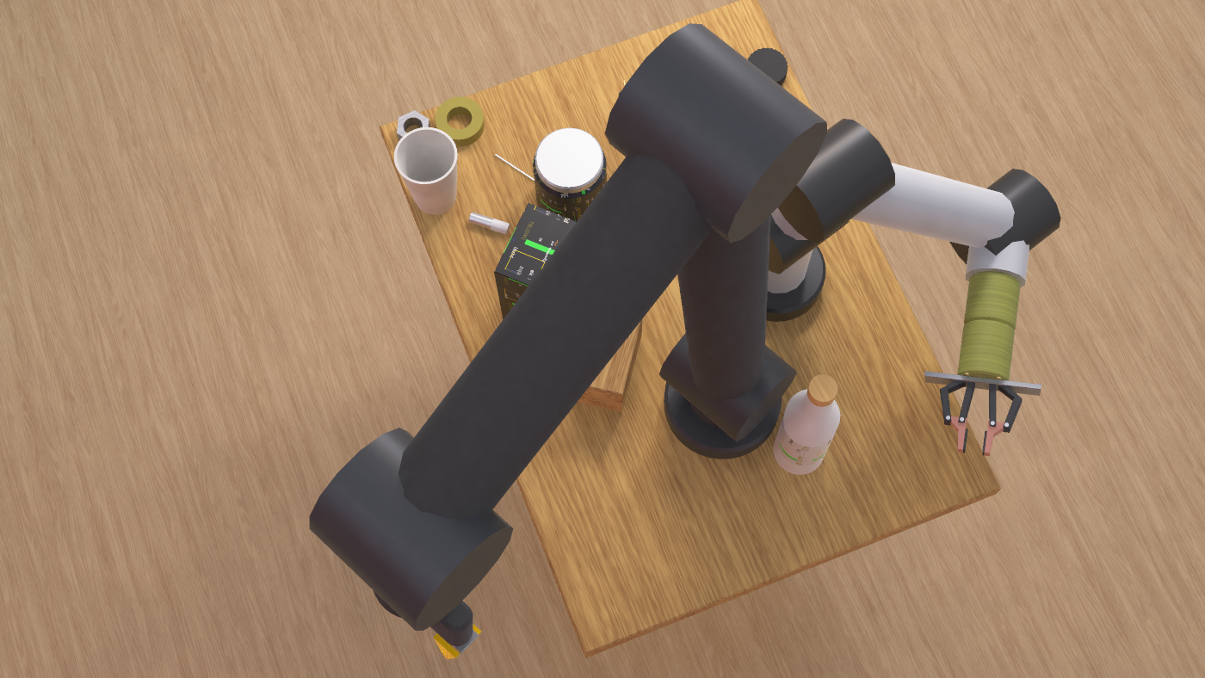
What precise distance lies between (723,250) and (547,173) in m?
0.674

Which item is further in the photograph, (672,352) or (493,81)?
(493,81)

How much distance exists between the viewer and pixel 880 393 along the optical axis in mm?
1875

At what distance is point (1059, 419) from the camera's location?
2.496 m

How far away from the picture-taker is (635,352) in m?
1.862

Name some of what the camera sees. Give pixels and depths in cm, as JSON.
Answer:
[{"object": "jar", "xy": [568, 172], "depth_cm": 186.0}]

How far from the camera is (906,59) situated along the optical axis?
272.1 centimetres

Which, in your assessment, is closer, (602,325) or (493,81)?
(602,325)

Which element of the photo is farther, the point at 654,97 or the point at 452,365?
the point at 452,365

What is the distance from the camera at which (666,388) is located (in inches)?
72.61

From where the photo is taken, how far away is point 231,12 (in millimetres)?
2763

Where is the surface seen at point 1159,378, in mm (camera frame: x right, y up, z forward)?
(891, -63, 2518)

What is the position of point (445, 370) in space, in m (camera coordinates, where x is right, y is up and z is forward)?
(-0.252, -0.050, 2.531)

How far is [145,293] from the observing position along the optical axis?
258.0 cm

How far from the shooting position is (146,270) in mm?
2595

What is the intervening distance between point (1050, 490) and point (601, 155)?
3.350 feet

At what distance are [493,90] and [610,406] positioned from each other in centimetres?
45.4

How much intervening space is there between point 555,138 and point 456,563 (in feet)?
2.779
